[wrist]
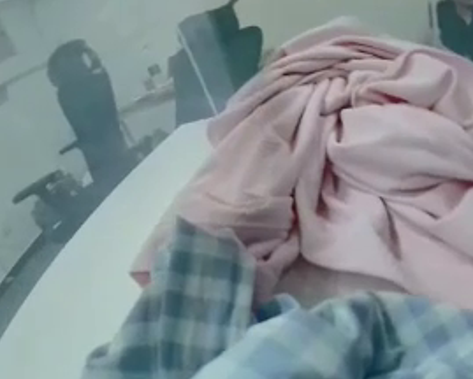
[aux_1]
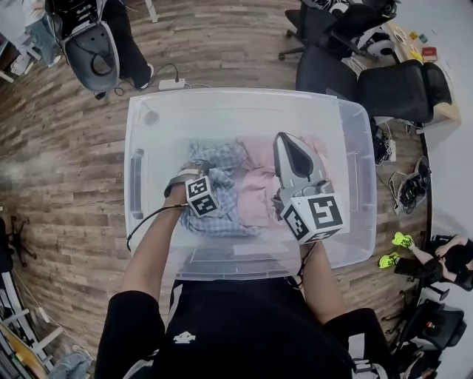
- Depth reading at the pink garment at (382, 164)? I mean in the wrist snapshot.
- 7.5 in
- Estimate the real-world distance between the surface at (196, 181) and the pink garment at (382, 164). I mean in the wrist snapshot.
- 6.4 in
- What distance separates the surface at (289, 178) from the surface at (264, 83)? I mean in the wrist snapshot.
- 4.9 in
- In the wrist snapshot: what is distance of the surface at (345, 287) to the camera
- 6.4 in
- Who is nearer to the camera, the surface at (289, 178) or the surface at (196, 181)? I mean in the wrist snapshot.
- the surface at (289, 178)
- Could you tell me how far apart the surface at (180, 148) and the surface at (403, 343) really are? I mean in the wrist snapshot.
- 18.3 in
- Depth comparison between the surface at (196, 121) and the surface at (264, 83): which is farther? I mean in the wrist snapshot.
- the surface at (196, 121)
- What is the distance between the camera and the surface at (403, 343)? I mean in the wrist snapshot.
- 2.9 in
